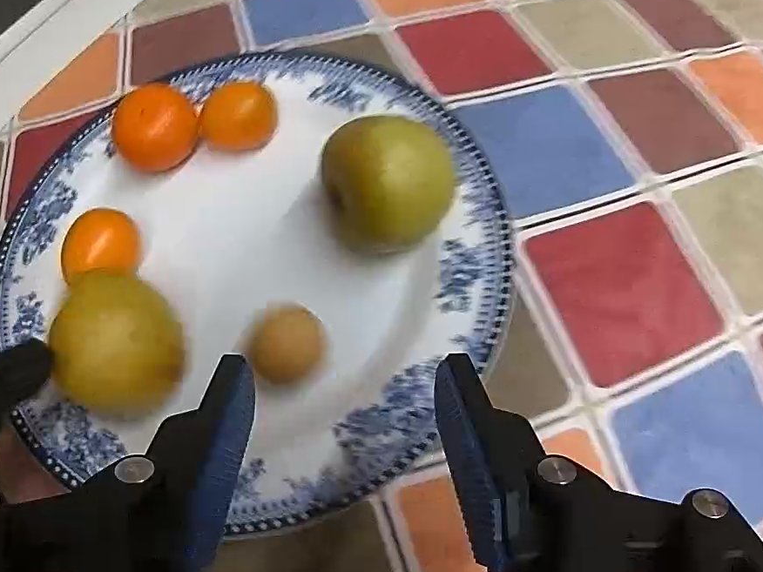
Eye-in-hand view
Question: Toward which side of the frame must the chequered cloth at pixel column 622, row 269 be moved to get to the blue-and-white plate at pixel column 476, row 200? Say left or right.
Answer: left

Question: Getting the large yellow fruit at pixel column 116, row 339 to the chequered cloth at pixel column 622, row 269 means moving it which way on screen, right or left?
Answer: right

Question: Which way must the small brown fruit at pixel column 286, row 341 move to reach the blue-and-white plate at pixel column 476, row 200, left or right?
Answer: right

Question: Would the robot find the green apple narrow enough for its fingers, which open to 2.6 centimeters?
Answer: No.

